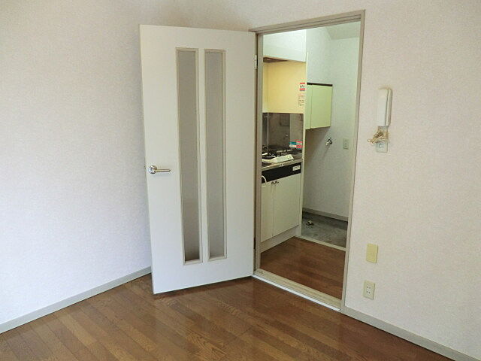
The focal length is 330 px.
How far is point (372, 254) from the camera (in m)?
2.221
